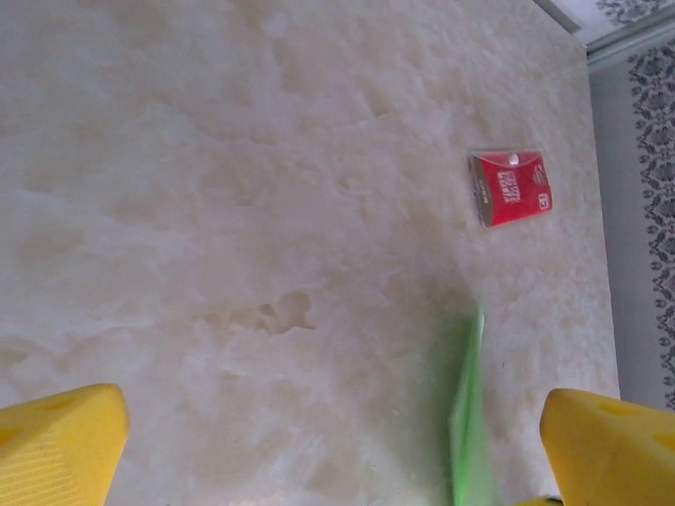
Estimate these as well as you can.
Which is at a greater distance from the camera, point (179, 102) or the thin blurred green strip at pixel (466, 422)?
the thin blurred green strip at pixel (466, 422)
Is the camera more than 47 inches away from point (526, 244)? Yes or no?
no
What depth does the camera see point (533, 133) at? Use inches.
21.0 inches
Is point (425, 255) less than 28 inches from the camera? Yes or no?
yes
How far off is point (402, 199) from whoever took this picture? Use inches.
14.2 inches
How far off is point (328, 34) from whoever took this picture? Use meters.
0.327 meters
